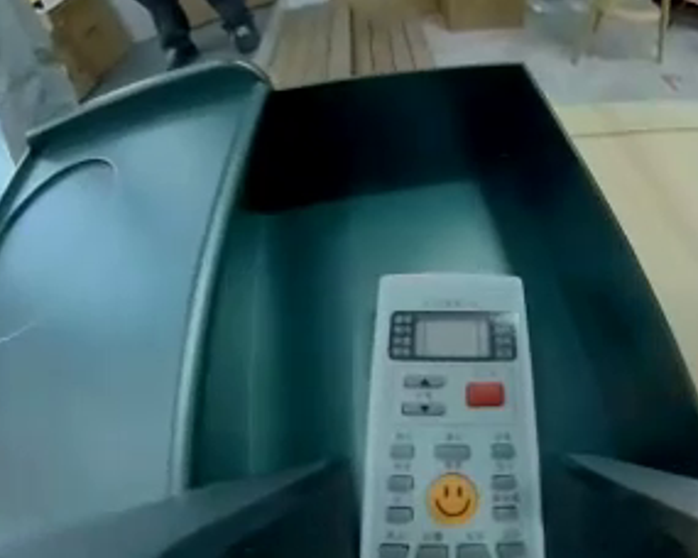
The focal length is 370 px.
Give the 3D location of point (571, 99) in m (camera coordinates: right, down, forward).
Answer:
(0.867, -0.750, 1.231)

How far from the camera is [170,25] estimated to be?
4.342ft

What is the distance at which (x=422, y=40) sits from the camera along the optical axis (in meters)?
1.523

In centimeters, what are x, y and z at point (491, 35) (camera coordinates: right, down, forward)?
(66.3, -126.1, 159.4)

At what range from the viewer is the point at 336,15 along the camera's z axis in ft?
5.370

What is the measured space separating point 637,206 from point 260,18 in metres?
1.984

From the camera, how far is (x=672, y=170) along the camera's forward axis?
0.153 metres

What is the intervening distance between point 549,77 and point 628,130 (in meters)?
1.557

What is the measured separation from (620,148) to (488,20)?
78.96 inches

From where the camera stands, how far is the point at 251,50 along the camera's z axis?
4.542 feet

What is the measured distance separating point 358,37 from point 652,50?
1.516 meters

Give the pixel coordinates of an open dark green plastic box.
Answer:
(72, 307)

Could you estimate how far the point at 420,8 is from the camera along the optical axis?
1.818 meters

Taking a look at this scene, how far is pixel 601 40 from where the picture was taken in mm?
1418

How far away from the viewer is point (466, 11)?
1.588 meters
